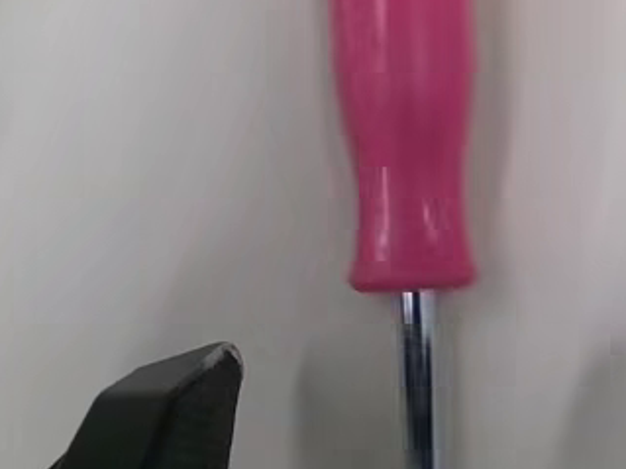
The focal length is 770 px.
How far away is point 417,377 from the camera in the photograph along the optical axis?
109mm

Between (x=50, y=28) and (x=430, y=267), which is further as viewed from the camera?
(x=50, y=28)

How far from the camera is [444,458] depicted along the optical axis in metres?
0.108

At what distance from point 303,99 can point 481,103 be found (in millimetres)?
26

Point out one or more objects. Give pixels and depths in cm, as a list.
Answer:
- pink screwdriver [397,59]: 10.5 cm

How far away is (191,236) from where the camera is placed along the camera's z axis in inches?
4.68

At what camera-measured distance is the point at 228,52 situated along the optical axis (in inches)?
4.75

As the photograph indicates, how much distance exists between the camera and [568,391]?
107 mm

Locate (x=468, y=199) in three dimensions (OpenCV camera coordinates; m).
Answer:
(0.023, -0.005, 0.112)

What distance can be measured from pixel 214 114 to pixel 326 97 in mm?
17

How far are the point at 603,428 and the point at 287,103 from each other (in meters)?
0.067

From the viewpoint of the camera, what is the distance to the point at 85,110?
0.409 feet

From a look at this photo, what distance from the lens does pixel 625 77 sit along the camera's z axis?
0.111 m

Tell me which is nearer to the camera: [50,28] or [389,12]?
[389,12]

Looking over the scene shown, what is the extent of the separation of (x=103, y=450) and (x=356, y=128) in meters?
0.058

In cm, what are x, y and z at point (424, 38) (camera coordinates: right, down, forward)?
(1.5, -2.6, 10.5)

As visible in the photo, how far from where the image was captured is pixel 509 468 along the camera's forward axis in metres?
0.107
